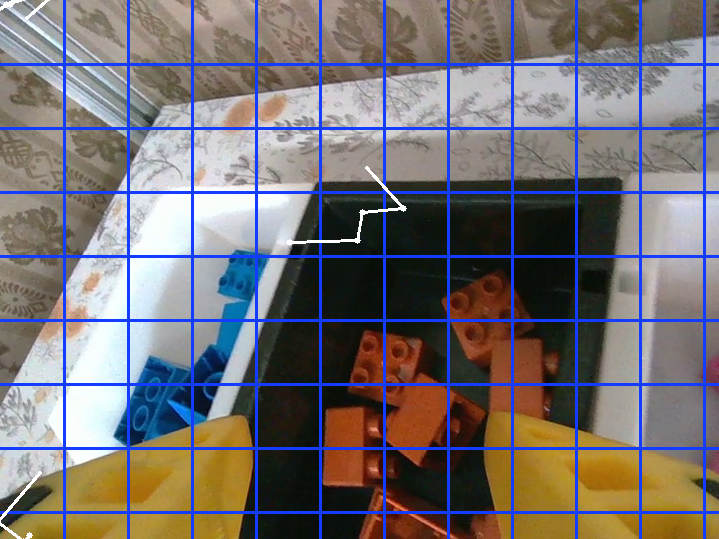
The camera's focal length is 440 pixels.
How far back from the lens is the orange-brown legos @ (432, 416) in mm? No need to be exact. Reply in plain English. The orange-brown legos @ (432, 416) sits about 172 mm away.
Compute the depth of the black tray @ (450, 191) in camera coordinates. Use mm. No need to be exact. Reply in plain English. It's roughly 160 mm from the lens.
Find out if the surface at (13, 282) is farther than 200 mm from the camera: yes
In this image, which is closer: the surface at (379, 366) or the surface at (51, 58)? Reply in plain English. The surface at (379, 366) is closest.
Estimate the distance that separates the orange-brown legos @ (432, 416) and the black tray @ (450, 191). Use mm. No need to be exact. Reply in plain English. It's about 87 mm.
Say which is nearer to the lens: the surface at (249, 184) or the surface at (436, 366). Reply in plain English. The surface at (436, 366) is in front.
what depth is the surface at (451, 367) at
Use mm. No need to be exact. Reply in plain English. 210 mm or so.
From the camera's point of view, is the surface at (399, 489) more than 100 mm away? yes
